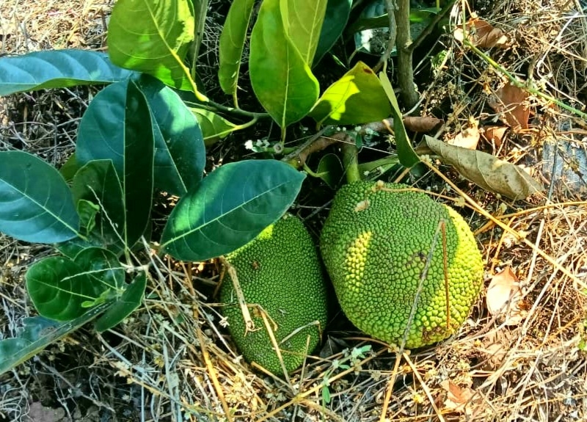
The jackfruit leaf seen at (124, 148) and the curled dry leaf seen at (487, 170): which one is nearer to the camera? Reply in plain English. The jackfruit leaf.
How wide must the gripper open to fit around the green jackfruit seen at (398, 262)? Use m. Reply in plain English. Maybe 0.203 metres.
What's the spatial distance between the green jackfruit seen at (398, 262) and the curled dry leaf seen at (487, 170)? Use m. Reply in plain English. Estimated: 0.168 metres.
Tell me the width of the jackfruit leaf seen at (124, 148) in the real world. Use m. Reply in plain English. My estimate is 0.090 metres.
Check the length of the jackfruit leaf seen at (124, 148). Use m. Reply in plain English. My estimate is 0.159 metres.
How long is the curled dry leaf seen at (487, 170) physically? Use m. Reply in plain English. 0.147 metres.
